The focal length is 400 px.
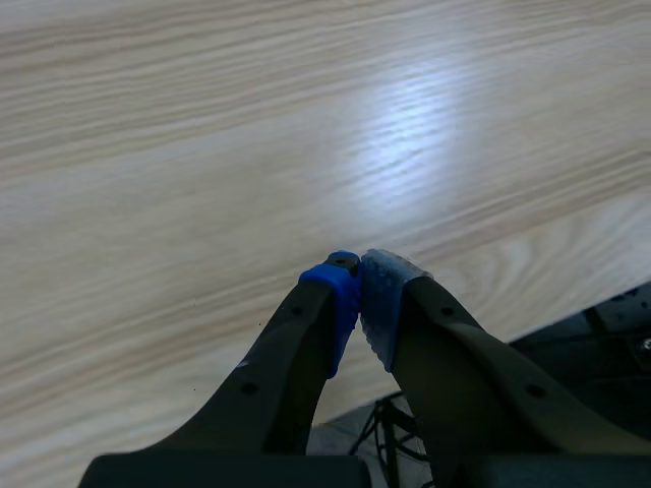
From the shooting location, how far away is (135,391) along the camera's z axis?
0.437 ft

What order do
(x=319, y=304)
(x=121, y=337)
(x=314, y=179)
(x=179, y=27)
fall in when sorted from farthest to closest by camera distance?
(x=179, y=27)
(x=314, y=179)
(x=121, y=337)
(x=319, y=304)

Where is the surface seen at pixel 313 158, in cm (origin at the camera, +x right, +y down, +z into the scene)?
(-0.6, -4.0, 16.7)

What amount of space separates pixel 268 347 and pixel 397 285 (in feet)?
0.122

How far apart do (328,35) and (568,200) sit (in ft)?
0.436

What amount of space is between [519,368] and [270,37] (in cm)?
18.0

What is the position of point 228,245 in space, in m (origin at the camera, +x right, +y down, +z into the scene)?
(-0.038, -0.003, 0.152)

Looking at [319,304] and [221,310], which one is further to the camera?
[221,310]

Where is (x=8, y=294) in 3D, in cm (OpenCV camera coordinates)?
(-11.3, 1.5, 14.0)

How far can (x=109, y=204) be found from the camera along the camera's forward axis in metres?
0.154

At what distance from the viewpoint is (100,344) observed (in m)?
0.137

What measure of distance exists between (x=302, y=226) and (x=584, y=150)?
0.133m

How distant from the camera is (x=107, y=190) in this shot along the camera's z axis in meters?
0.155

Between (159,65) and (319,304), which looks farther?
(159,65)

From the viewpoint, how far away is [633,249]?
0.542ft

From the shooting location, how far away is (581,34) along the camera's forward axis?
0.203m

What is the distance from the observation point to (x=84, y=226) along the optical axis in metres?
0.150

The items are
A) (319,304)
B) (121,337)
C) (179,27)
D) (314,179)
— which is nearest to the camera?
(319,304)

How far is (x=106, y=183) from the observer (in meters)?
0.156

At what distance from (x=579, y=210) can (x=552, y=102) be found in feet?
0.185

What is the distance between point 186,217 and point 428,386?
111mm

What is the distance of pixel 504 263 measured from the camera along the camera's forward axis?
15.8 centimetres
